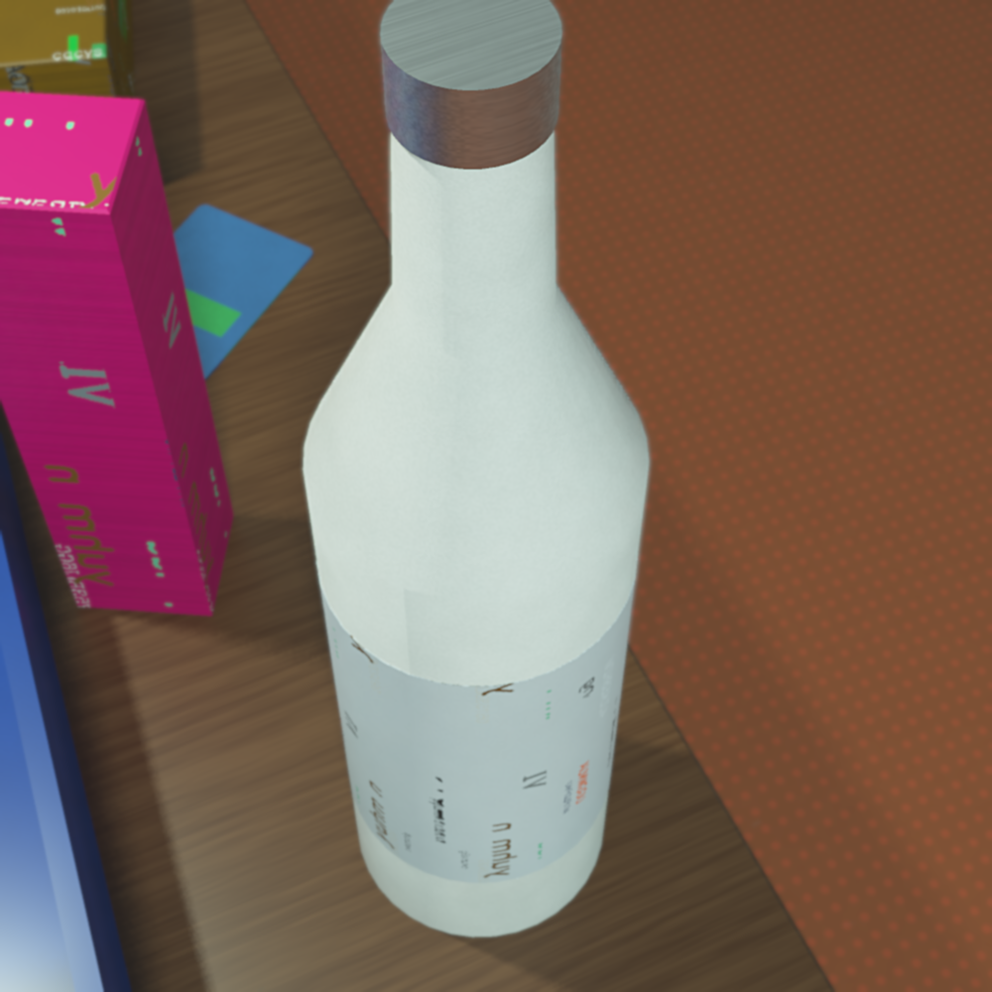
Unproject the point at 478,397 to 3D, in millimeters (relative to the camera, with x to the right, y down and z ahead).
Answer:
(-3, -19, 323)

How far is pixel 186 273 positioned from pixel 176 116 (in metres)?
0.092

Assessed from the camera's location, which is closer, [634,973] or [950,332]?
[634,973]

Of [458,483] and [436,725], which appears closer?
[458,483]

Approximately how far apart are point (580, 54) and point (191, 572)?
4.703ft

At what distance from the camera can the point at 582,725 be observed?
1.354 feet

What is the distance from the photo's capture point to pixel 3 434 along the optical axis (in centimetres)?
60.8

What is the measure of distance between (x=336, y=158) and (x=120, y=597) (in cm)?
22.8

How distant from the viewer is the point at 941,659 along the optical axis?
141.2 centimetres

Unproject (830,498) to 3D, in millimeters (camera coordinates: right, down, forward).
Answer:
(300, 2, 1509)

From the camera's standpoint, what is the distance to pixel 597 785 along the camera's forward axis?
456 millimetres

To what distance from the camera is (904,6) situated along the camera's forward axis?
1.915 metres

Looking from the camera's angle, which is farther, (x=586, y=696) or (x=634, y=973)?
(x=634, y=973)

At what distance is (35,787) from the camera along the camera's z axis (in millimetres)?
444

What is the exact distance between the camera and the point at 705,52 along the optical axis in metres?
1.868

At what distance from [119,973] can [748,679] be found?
98.5 centimetres

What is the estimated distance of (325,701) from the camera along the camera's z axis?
544 mm
